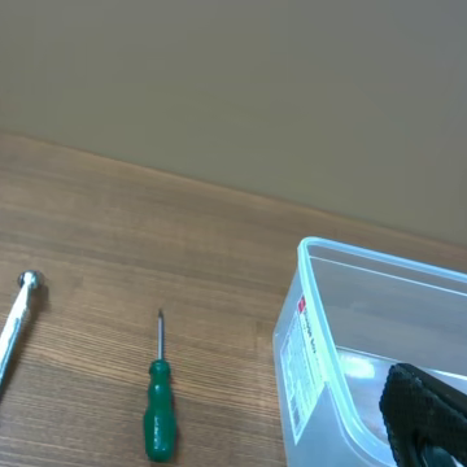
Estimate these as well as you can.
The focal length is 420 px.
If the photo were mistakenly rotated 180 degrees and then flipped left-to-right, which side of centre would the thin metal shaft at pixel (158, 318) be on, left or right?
left
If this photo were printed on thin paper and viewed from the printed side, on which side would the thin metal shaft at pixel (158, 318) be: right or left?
left
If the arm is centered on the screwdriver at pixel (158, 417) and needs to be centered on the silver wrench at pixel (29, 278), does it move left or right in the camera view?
left
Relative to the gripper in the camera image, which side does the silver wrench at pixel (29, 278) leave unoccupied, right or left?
right
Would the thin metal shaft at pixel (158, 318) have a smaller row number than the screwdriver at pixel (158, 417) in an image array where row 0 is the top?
yes
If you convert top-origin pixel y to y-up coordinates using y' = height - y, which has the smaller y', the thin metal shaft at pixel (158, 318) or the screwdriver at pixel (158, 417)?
the screwdriver
